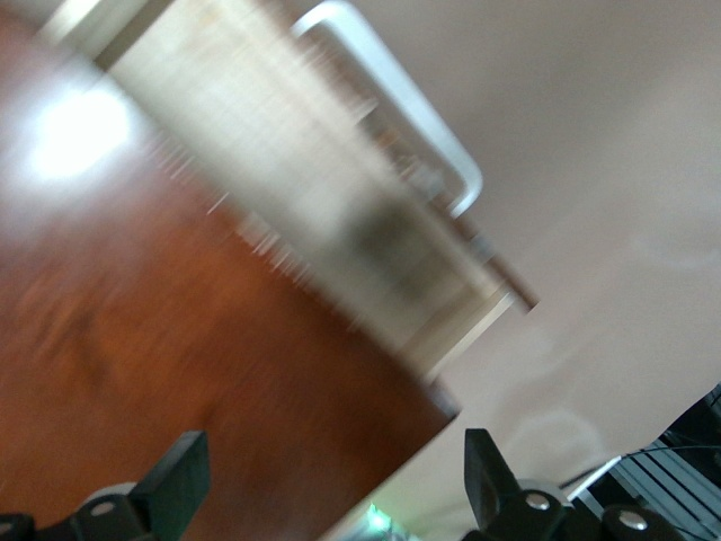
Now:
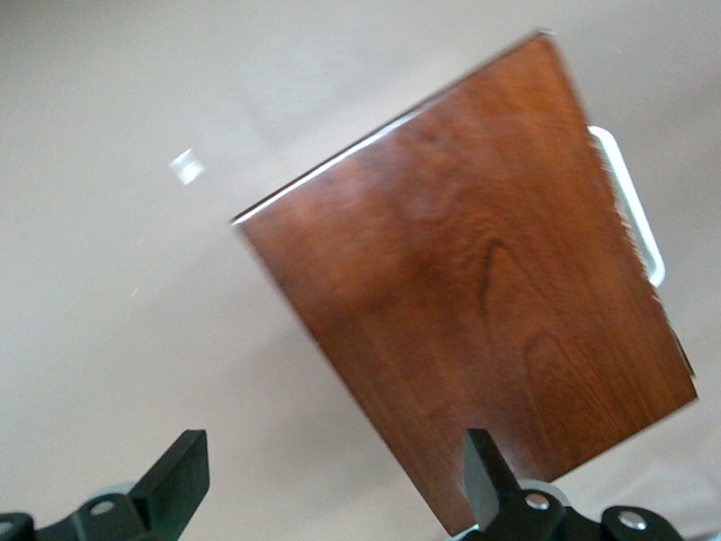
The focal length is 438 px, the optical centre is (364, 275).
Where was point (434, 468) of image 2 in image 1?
out of view
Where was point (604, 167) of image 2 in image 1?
[199, 180]
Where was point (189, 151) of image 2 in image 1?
out of view
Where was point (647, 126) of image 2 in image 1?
[401, 58]
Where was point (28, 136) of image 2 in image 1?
out of view
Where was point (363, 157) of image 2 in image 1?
out of view
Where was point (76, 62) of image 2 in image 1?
out of view
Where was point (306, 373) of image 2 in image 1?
hidden
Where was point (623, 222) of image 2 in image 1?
[264, 245]
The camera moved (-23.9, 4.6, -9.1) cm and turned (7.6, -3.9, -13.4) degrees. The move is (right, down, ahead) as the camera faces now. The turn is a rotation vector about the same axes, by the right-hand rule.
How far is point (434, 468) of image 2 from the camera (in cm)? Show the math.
Match in image 1: out of view, so can't triangulate
Depth ~ 37.5 cm
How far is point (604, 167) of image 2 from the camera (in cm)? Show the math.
Match in image 1: (199, 180)
Lens distortion: small
Without the rotation = (199, 180) rotated by (-7.6, 3.9, 13.4) degrees = (254, 210)
Parallax in x = 254 - 604 = -350 px
Pixels from centre = 254 - 364 = -110 px
Depth = (focal length * move right - pixels from centre * move ahead) / parallax = (438 * (-23.9) - (-110) * (-9.1)) / (-350) = (-10468.2 - 1001) / (-350) = -11469.2 / (-350) = 32.8 cm
